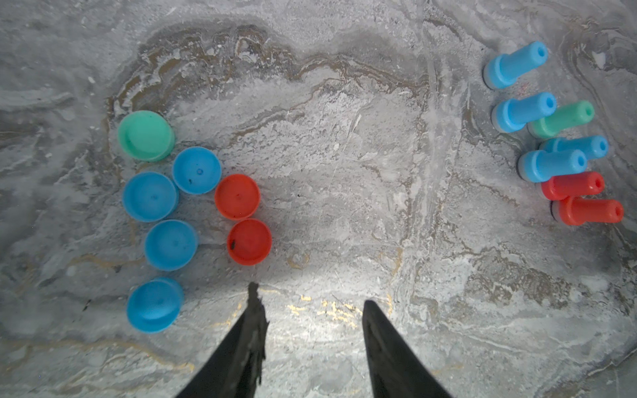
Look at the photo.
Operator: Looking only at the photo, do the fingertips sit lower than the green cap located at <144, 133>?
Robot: Yes
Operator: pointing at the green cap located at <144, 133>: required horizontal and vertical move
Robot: Left by 95 millimetres and up by 57 millimetres
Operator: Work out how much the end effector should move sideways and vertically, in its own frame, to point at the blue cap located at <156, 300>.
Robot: Left by 87 millimetres and down by 20 millimetres
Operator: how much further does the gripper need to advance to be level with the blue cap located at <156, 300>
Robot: Approx. 21 millimetres
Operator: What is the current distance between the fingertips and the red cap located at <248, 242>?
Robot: Approx. 62 millimetres
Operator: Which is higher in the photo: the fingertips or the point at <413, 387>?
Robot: The fingertips
